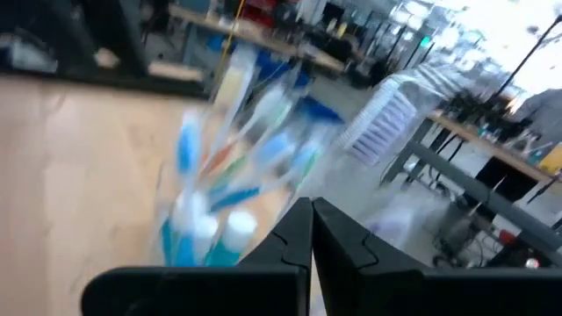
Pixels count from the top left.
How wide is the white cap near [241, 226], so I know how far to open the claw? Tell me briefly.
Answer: About 2.2 cm across.
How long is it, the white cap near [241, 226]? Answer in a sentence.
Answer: I'd put the white cap near [241, 226] at 3.1 cm.
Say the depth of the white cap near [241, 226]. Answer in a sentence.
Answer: The camera is 20.5 cm from the white cap near [241, 226].
